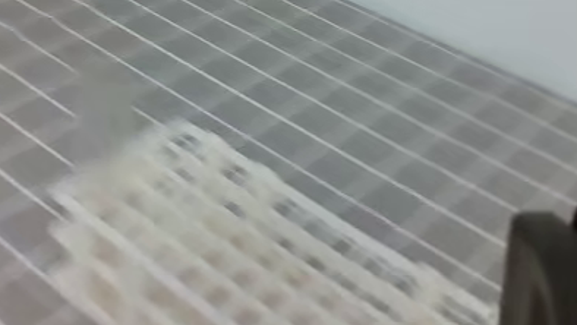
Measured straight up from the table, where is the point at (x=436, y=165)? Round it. It's 0 cm up.
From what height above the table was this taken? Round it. The camera is at 37 cm.
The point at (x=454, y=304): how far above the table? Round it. Its height is 7 cm.
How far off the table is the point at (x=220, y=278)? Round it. It's 6 cm up.
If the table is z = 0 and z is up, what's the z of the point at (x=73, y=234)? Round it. Its height is 3 cm.
